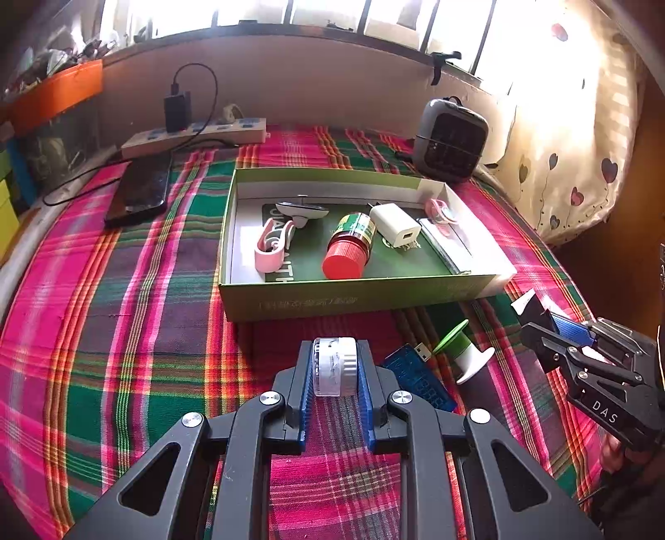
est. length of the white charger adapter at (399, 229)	4.8 cm
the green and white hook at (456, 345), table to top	3.1 cm
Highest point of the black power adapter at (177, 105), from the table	9.3 cm
